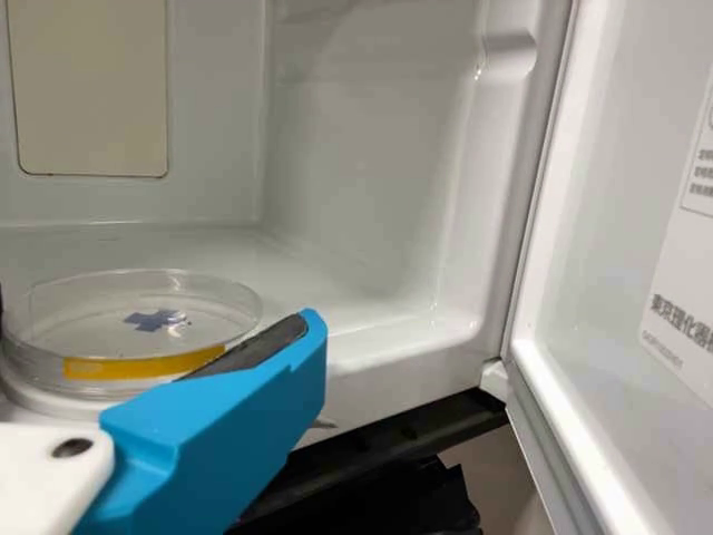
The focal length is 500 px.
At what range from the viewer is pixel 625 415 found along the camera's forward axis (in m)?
0.151

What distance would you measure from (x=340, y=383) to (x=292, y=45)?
0.282 metres

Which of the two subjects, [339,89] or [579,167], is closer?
[579,167]

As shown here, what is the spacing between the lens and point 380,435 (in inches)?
9.35

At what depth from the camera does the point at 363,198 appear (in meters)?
0.330

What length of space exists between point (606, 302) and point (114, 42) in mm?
355

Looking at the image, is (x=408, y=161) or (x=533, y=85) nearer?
(x=533, y=85)

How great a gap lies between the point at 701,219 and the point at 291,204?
1.032 ft

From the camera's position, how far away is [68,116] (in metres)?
0.350

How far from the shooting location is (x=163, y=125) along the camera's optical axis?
15.32 inches

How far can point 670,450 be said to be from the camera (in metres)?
0.127

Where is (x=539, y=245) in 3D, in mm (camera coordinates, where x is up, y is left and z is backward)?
(9, -80, -220)

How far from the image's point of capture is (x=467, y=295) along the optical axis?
0.870ft

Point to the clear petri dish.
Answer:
(84, 323)

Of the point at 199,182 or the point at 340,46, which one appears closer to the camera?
the point at 340,46

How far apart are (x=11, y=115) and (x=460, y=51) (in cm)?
29.0

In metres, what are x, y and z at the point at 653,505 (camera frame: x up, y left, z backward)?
(-0.062, -0.077, -0.130)

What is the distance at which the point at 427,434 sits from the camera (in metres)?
0.246
